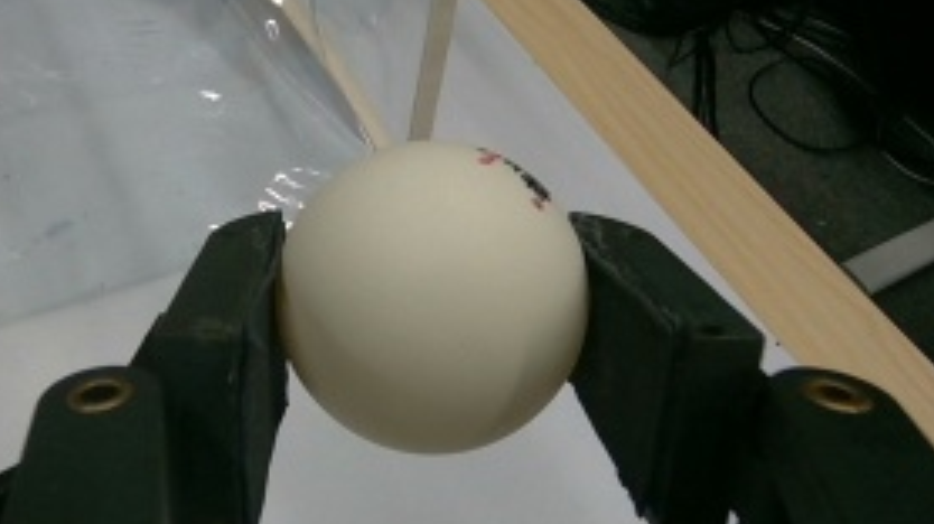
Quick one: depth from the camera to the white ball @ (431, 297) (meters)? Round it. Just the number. 0.08
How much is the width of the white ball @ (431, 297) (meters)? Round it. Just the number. 0.04
